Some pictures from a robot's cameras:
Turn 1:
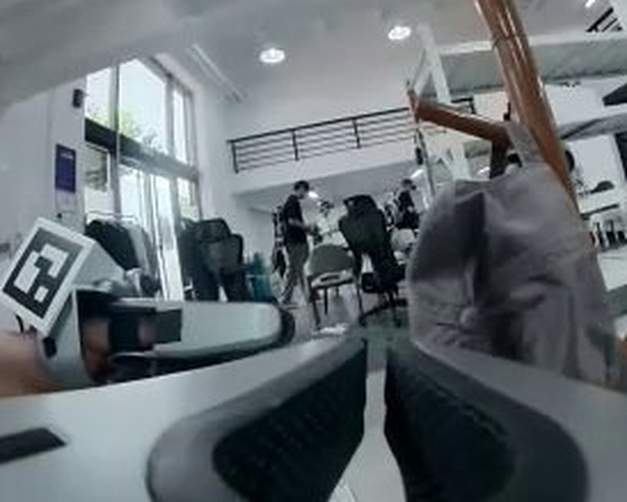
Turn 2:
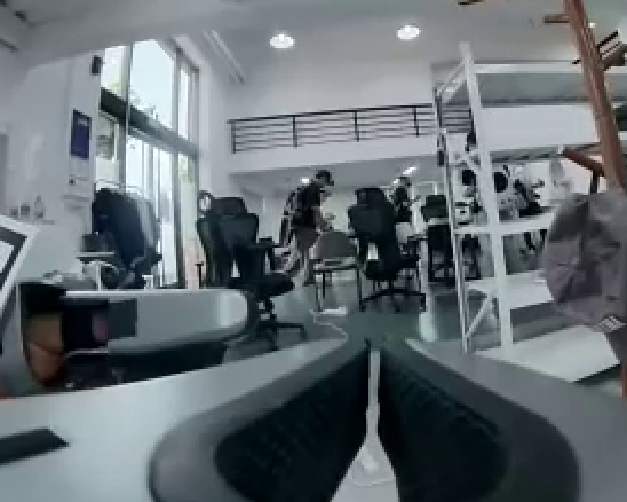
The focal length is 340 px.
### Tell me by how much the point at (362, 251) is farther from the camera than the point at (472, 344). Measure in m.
1.27 meters

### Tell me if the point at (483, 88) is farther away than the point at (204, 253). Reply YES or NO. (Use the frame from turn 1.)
NO

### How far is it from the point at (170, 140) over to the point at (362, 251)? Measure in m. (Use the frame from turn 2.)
4.22 meters

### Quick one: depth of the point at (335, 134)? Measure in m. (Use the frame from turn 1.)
6.07 meters

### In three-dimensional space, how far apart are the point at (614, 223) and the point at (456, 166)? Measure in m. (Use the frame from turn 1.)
3.74 meters

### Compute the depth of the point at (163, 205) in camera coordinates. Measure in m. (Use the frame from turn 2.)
5.82 meters

